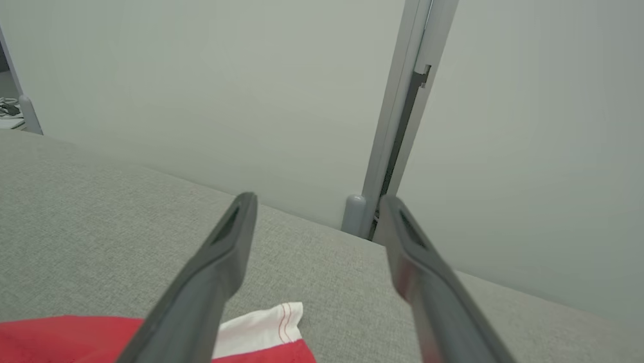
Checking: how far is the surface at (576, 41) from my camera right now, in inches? About 14.9 inches
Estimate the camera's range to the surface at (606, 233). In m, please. About 0.470 meters
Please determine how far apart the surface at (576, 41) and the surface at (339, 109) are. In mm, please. About 331 millimeters
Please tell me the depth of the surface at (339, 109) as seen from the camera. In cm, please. About 54.0 centimeters
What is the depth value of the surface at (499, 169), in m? About 0.487 meters
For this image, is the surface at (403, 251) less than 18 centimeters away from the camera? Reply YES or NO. YES
